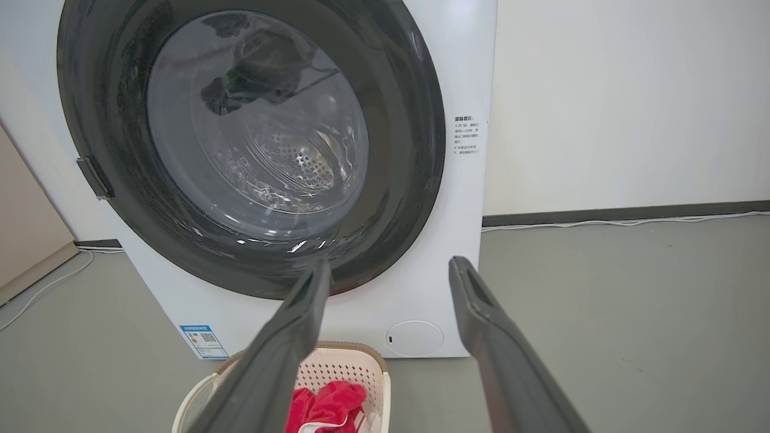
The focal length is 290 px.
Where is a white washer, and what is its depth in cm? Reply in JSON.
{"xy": [164, 61], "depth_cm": 33.6}
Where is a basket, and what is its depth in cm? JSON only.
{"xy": [340, 361], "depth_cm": 48.6}
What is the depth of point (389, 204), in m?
0.384
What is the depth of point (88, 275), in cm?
100.6
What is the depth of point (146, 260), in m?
0.486
